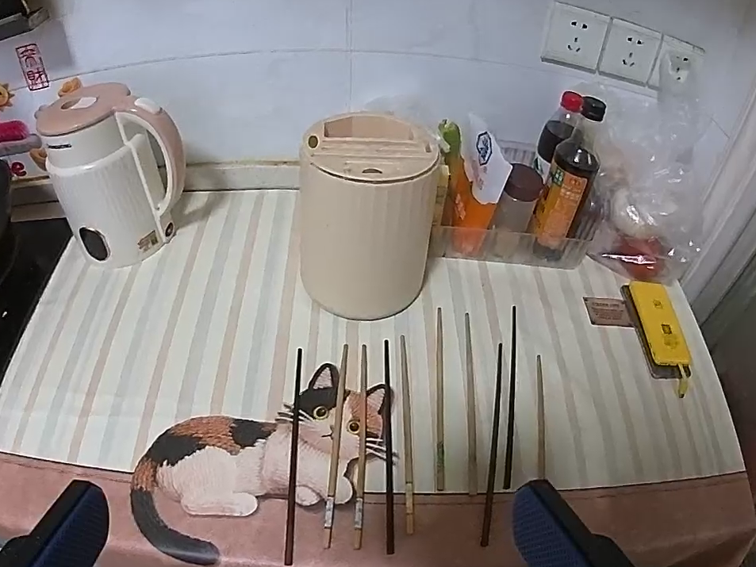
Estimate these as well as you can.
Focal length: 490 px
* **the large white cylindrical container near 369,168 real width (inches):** 5.5
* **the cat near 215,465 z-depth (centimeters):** 48.5
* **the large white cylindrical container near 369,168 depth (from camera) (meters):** 0.443
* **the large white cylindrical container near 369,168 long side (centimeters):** 24.2
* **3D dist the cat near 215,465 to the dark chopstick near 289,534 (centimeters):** 10.7
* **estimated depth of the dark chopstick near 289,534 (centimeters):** 43.7
